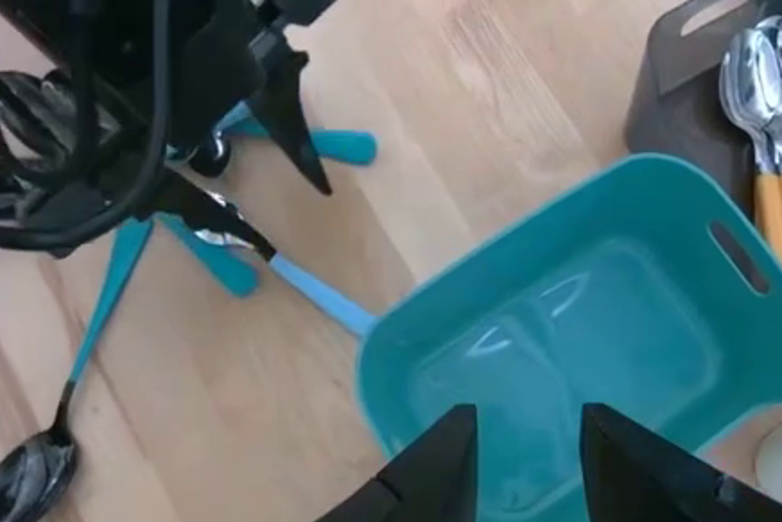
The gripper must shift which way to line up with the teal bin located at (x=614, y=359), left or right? right
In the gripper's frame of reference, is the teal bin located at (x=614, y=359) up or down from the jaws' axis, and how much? down: 8.5 cm
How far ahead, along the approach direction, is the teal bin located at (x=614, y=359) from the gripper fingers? ~22.3 cm
